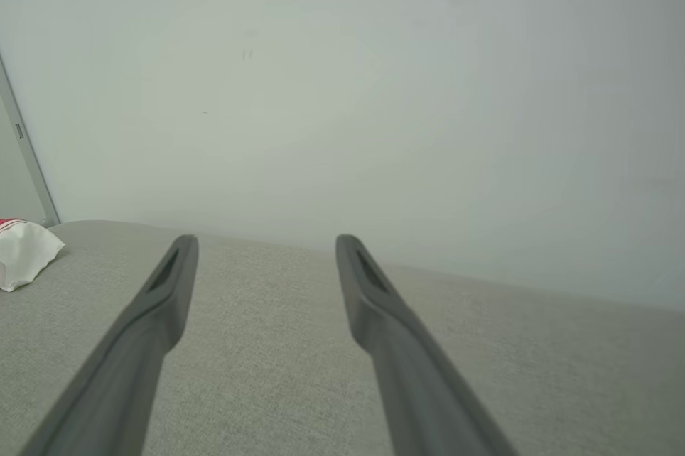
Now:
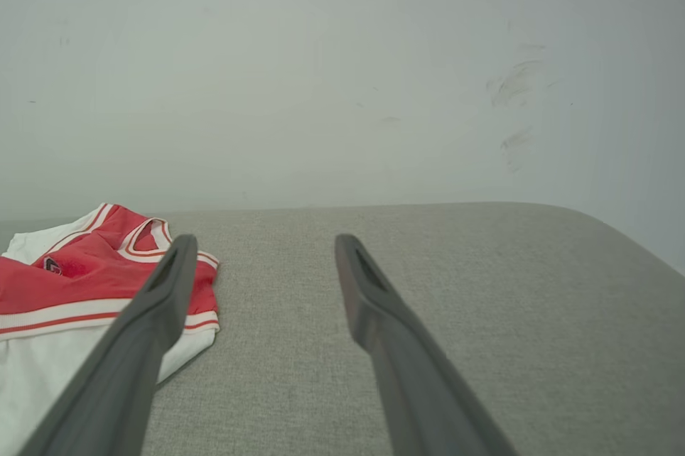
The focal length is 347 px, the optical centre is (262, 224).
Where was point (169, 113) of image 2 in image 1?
[345, 138]
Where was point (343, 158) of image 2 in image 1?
[564, 219]
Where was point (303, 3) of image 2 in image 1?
[555, 21]
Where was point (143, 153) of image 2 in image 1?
[306, 177]
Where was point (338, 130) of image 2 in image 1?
[567, 184]
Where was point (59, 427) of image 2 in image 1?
on the gripper
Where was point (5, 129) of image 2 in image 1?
[175, 136]
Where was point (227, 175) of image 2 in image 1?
[397, 215]
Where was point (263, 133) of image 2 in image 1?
[458, 174]
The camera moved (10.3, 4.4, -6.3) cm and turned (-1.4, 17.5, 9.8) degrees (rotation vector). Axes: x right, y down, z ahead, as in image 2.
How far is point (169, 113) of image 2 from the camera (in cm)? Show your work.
Match in image 1: (345, 138)
Lens distortion: small
Without the rotation = (345, 138) rotated by (1.4, -17.5, -9.8) degrees = (222, 127)
Disparity in x = 222 − 169 = 53 px
Pixels from centre = 222 − 262 = -40 px
Depth = (focal length × move right − pixels from centre × move ahead) / disparity = (347 × 10.3 − (-40) × (-6.3)) / 53 = (3574.1 − 252) / 53 = 3322.1 / 53 = 62.7 cm
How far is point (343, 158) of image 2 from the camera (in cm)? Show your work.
Match in image 1: (564, 219)
Lens distortion: too large to triangulate
Depth by eye ≈ 62.6 cm
